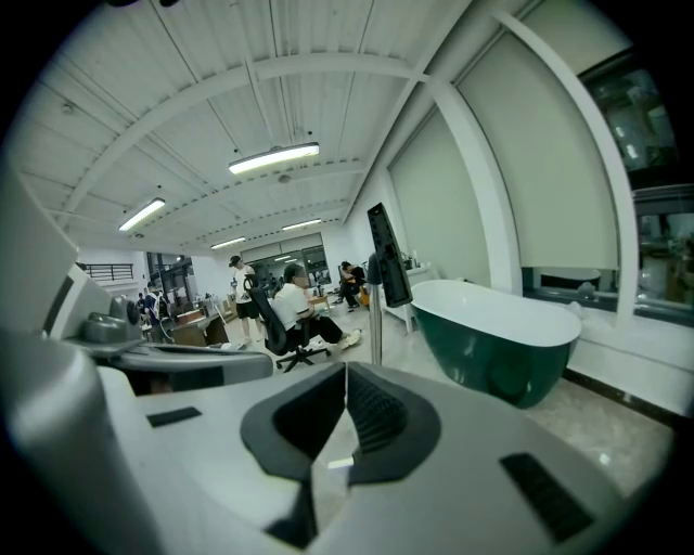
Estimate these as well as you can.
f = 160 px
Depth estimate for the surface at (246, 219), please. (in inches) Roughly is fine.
Approximately 152 in.

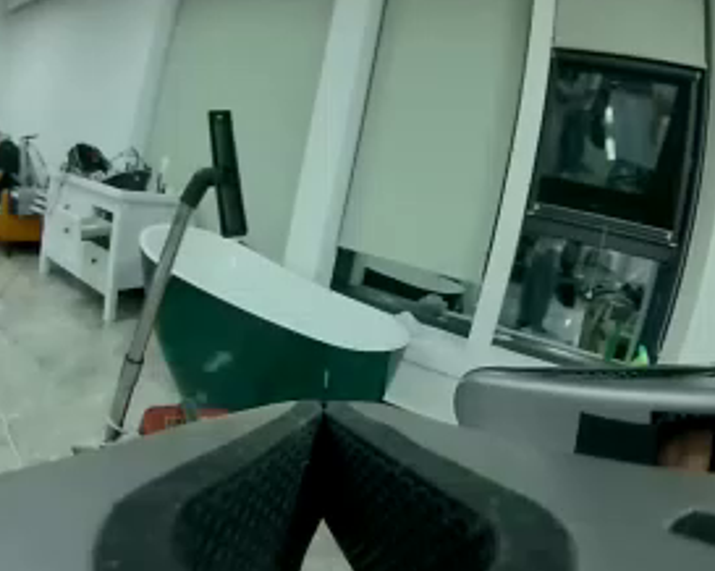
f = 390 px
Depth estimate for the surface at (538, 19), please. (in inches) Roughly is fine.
Approximately 55 in.

